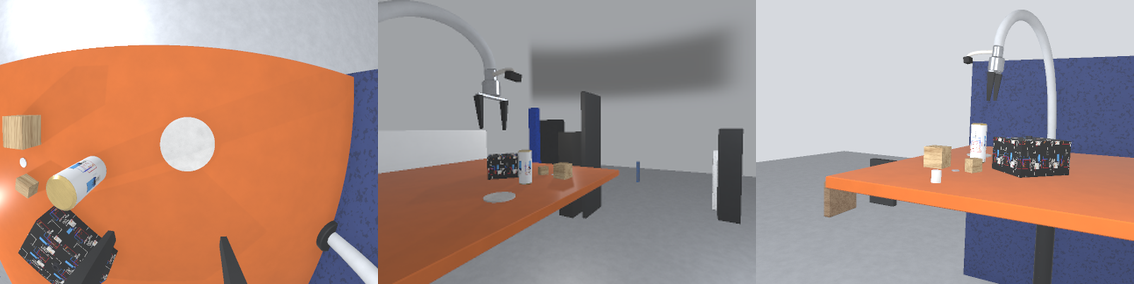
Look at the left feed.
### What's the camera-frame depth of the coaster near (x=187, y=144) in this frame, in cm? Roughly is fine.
~36 centimeters

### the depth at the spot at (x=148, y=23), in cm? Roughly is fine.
~100 centimeters

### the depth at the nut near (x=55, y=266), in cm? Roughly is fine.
~28 centimeters

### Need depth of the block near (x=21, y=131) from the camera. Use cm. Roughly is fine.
~29 centimeters

